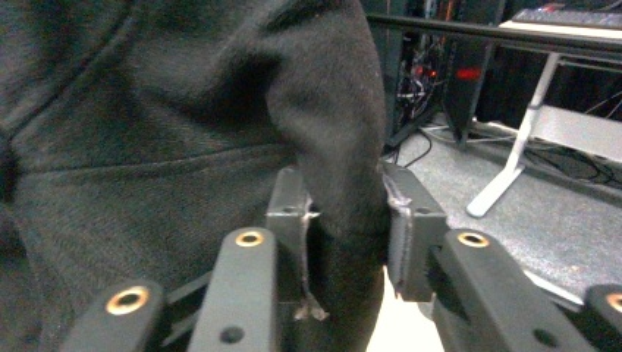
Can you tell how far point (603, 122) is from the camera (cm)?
Roughly 123.3 centimetres

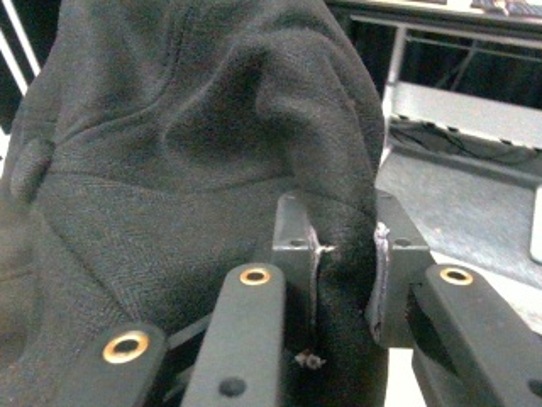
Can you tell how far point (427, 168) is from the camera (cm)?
Roughly 168.8 centimetres

